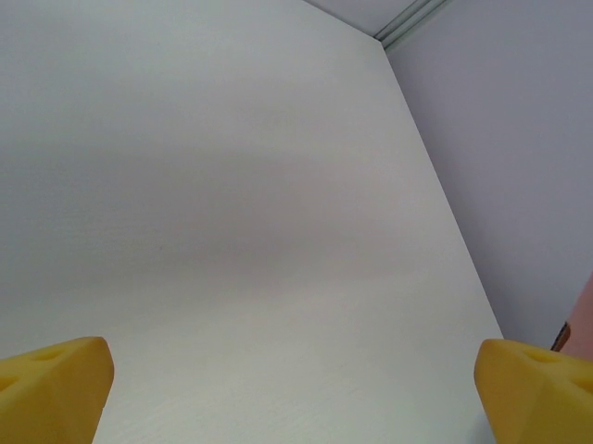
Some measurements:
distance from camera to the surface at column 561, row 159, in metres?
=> Approximately 0.585 m
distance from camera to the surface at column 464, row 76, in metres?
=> Approximately 0.683 m
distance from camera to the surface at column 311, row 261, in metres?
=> Approximately 0.371 m
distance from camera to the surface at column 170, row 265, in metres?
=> Approximately 0.267 m
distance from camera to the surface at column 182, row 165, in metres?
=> Approximately 0.305 m
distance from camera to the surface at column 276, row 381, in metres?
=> Approximately 0.290 m
